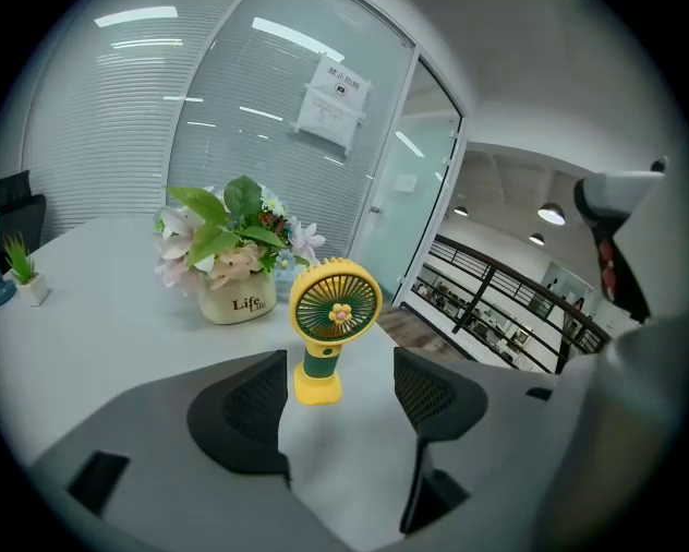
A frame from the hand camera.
From the look of it, the little yellow fan at (331, 313) is 12.5 cm from the camera.
Comparing the spot at (415, 247) and the spot at (425, 291), the more distant object is the spot at (425, 291).
The estimated depth of the spot at (251, 383) from the camera is 5.4 cm.
Measured from the camera, the closer of the spot at (366, 400) and the spot at (419, 242) is the spot at (366, 400).
Given the spot at (301, 124) and the spot at (439, 141), the farther one from the lens is the spot at (439, 141).
